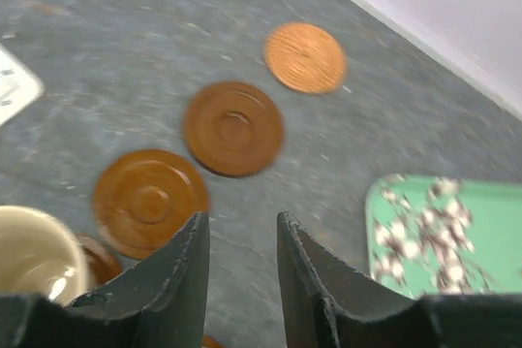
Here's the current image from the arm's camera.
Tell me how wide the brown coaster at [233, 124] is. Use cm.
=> 10.6 centimetres
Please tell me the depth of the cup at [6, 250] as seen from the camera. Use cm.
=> 28.3 centimetres
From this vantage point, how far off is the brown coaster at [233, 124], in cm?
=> 45.1 centimetres
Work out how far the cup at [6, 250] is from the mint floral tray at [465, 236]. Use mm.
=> 445 millimetres
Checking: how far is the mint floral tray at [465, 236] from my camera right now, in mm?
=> 463 millimetres
